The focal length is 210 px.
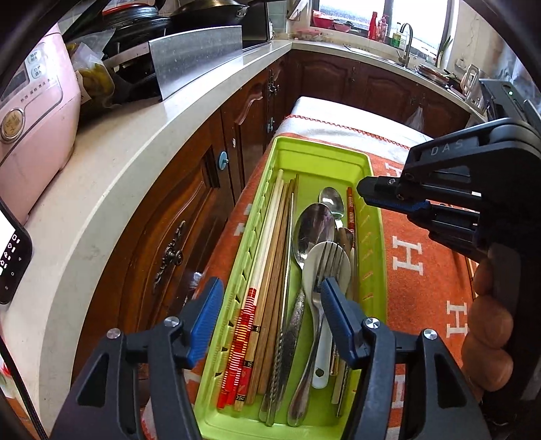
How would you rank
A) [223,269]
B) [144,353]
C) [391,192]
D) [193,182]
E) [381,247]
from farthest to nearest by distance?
[193,182], [223,269], [381,247], [391,192], [144,353]

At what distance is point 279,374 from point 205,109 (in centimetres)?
29.6

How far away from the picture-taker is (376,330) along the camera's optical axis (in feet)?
0.226

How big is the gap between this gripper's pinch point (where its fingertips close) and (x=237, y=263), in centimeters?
2.8

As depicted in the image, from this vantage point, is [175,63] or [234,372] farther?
[175,63]

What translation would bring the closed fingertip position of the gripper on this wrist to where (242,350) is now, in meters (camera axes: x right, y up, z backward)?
(-0.020, -0.060, -0.012)

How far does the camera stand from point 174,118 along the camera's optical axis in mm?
173

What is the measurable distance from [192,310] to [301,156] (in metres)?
0.221

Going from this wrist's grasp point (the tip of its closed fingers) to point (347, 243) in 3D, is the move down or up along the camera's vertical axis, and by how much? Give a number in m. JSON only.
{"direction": "up", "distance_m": 0.021}

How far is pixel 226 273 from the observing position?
0.186m

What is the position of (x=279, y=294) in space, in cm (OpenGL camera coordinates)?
(0.9, -5.6, -17.3)

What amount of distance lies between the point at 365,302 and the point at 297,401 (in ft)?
0.331

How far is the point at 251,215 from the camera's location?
0.548 ft

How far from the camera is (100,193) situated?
11.5 centimetres

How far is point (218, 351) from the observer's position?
119 mm

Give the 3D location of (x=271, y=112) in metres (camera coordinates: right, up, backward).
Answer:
(0.007, 0.437, -0.690)

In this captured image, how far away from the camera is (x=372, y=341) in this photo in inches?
2.59

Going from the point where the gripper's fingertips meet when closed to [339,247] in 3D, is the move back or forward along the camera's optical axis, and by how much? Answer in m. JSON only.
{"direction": "forward", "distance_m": 0.038}

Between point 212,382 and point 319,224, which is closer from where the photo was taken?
point 212,382

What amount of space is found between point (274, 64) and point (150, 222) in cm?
69.5

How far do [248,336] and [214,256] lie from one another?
8.5 cm

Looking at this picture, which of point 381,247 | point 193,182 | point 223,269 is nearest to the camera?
point 381,247

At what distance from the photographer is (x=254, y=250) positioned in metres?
0.184

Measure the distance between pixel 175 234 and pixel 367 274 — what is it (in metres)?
0.246

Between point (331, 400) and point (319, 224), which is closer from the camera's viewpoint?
point (331, 400)

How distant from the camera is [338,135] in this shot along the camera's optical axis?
1.076ft

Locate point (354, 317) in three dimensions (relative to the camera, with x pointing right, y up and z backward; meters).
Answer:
(0.037, -0.039, -0.079)
